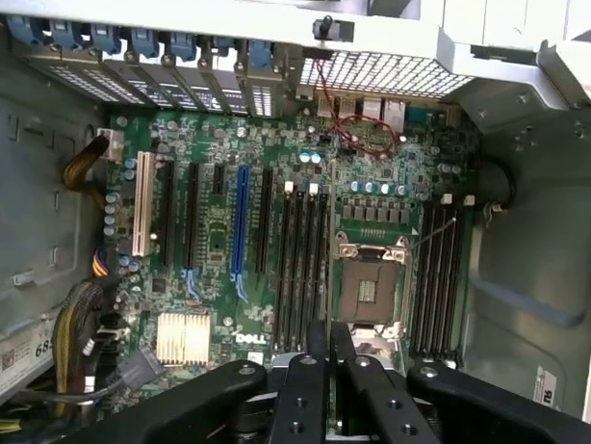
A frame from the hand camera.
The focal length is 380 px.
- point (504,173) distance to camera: 297 millimetres
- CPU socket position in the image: (372,286)
